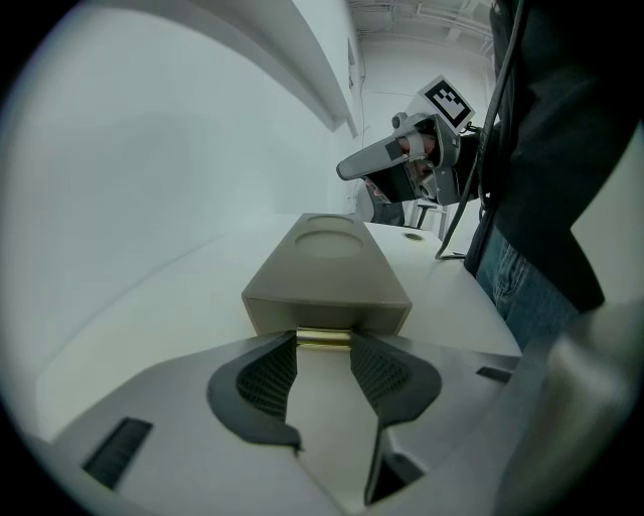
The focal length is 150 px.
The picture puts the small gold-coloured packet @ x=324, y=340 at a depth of 11.0 cm.
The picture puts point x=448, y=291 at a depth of 20.7 cm.
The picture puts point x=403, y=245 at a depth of 36.1 cm.
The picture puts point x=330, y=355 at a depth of 12.6 cm.
